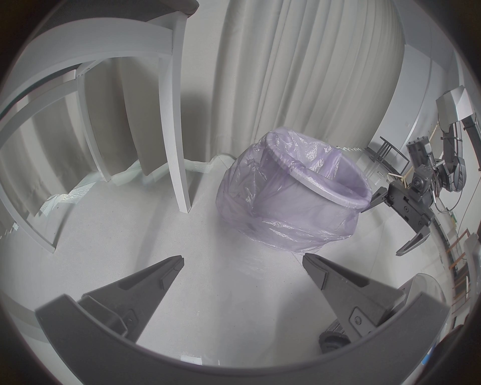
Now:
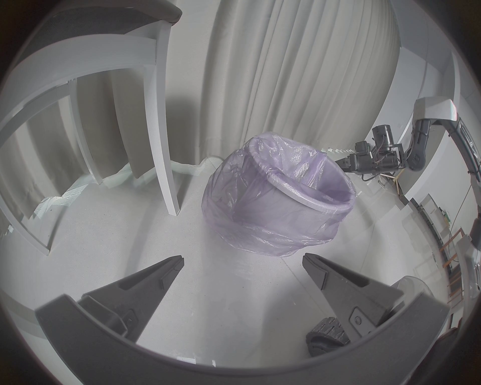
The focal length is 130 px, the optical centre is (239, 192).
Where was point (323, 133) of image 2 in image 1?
[331, 132]
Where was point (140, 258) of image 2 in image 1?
[150, 256]
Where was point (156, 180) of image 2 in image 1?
[167, 176]
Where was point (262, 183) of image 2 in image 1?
[284, 177]
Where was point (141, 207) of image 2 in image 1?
[151, 204]
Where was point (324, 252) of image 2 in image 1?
[336, 250]
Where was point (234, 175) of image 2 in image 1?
[252, 169]
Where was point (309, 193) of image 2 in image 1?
[332, 187]
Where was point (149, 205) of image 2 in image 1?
[160, 203]
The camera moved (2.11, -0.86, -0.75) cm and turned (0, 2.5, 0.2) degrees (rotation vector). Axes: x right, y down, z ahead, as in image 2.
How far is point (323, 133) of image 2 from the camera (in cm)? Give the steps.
Same point in image 1: (331, 132)
Lens distortion: too large to triangulate
Depth by eye ≈ 88.2 cm
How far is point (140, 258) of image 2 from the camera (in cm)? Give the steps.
Same point in image 1: (150, 256)
Lens distortion: too large to triangulate
Depth by eye ≈ 25.5 cm
